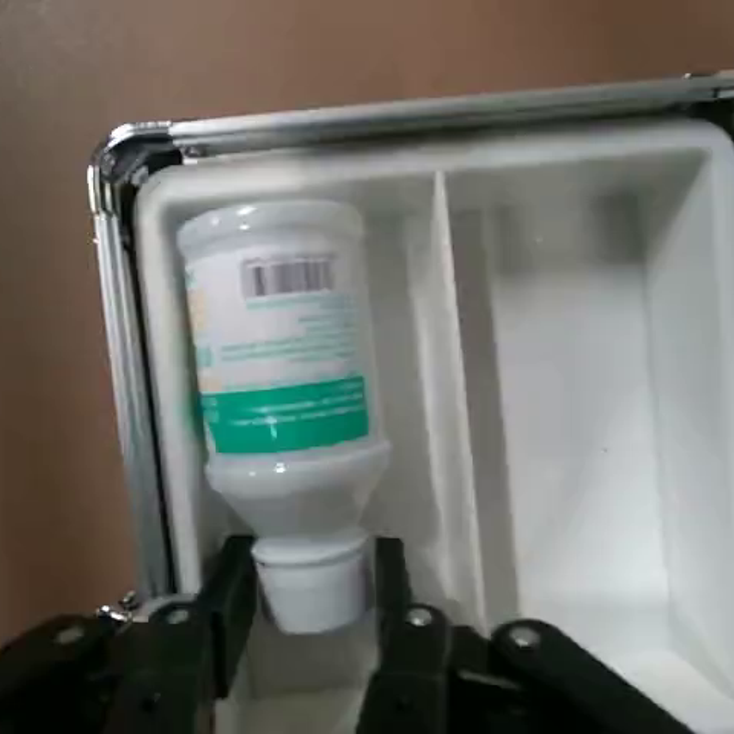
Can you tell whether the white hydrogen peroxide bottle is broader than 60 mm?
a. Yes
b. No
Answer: b
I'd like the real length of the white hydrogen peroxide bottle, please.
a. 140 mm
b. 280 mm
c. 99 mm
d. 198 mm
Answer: c
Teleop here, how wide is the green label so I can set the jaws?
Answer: 14 mm
